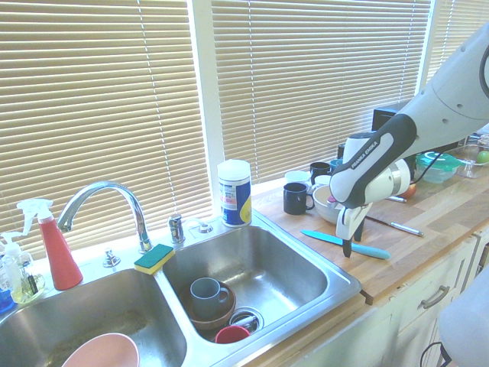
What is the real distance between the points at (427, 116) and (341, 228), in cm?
36.4
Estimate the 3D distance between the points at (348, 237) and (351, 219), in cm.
5.0
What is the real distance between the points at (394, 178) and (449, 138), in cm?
17.2
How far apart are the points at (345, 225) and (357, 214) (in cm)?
7.1
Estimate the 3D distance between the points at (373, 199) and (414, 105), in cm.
22.2
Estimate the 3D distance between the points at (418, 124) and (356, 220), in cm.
36.1
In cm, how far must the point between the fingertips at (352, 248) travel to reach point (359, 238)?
4.2
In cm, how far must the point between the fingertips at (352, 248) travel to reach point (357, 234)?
4.6
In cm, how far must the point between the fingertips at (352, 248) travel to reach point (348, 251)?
6.0
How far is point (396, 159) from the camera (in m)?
0.536
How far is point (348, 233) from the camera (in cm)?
76.0
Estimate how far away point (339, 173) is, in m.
0.649
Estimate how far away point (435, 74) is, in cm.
46.9
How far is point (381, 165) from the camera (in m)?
0.549
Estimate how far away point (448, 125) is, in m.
0.465
